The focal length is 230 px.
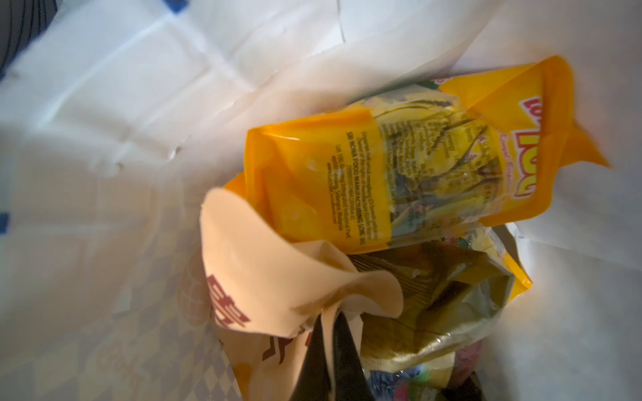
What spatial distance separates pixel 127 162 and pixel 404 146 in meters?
0.105

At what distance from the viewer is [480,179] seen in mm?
99

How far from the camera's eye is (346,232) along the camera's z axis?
0.316 ft

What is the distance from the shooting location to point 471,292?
0.104 m

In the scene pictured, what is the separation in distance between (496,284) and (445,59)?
104 mm

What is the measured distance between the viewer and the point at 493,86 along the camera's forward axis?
0.102m

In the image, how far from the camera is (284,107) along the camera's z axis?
10.6 centimetres

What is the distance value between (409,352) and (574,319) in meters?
0.147

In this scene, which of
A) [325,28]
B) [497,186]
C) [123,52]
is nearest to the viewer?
[123,52]

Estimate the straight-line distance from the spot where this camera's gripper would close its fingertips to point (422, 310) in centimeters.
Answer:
5.5

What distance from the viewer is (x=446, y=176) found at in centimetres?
9.8

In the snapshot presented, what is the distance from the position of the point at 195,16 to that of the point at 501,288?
0.485 feet

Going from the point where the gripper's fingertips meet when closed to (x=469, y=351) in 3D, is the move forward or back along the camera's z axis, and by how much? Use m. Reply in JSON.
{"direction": "forward", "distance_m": 0.071}

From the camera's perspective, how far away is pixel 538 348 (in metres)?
0.179

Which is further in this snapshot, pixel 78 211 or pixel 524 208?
pixel 524 208

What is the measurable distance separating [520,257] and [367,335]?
19.1cm

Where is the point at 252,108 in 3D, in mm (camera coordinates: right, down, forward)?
(-33, -36, 97)

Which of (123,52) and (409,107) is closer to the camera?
(123,52)

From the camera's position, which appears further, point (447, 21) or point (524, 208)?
point (524, 208)

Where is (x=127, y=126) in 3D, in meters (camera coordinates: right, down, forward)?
(-0.065, -0.021, 0.072)

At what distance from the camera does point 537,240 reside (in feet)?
0.643

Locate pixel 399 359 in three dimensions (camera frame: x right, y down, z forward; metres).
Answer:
(0.035, 0.076, 0.113)

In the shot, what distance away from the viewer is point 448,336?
10.6 centimetres

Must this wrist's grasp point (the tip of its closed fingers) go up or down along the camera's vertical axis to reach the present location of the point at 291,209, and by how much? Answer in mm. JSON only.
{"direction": "up", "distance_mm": 46}

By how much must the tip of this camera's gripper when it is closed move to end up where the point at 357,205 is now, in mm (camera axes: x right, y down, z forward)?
(13, -47, 1)

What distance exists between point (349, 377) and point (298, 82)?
10.1cm

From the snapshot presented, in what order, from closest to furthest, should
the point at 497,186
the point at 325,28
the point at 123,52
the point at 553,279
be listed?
the point at 123,52, the point at 325,28, the point at 497,186, the point at 553,279
